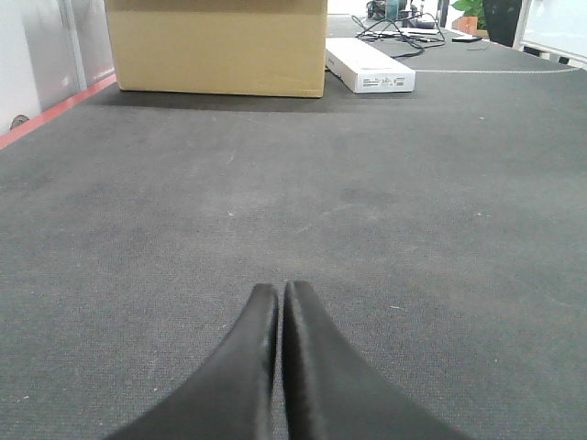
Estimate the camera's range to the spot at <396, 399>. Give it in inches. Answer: approximately 2.7 inches
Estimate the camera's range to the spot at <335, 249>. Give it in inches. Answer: approximately 17.5 inches
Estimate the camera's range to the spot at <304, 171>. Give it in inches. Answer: approximately 24.4 inches
